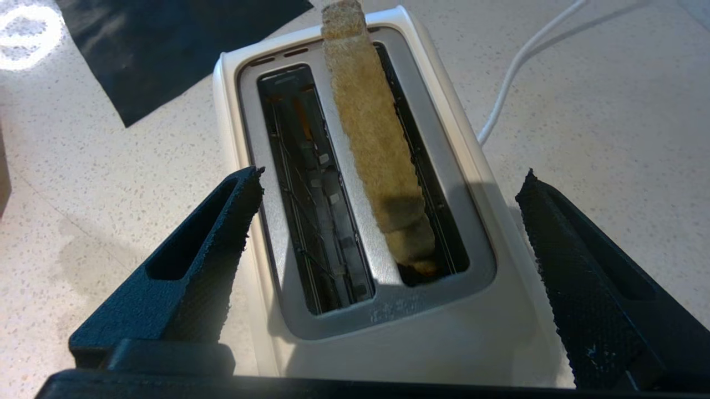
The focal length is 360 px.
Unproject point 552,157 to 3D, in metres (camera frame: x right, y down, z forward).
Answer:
(0.186, -0.041, 0.339)

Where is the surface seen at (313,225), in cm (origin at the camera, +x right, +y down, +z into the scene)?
(-1.9, 1.1, 16.1)

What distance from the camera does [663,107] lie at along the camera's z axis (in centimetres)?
35.0

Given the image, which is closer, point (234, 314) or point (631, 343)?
point (631, 343)

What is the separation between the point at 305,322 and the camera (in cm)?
14.4

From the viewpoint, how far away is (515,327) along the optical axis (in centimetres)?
14.0

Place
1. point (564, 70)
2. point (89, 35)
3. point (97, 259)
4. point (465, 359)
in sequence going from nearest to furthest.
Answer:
1. point (465, 359)
2. point (97, 259)
3. point (564, 70)
4. point (89, 35)

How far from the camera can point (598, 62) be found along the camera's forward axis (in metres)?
0.370

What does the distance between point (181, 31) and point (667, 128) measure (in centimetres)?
52.5

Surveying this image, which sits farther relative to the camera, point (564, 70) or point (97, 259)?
point (564, 70)

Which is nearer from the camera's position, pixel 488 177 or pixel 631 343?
pixel 631 343

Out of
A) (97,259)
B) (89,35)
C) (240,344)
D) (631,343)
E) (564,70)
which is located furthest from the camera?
(89,35)

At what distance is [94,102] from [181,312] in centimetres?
42.5

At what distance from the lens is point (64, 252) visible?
332 mm

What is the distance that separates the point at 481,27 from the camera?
0.392 metres

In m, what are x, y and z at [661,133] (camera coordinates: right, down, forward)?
(0.293, -0.064, 0.341)

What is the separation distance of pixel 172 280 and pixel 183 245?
0.48 inches

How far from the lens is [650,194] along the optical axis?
0.322 m

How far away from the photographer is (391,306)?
0.146 meters

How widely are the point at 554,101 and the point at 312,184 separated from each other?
30.5 cm

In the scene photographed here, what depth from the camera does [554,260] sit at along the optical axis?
95 millimetres

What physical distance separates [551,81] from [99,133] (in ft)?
1.557
